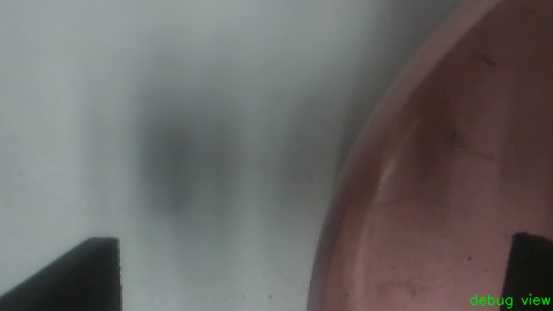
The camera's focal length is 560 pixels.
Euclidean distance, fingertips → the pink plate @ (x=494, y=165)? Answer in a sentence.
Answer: The distance separating the pink plate @ (x=494, y=165) from the fingertips is 6.3 cm.
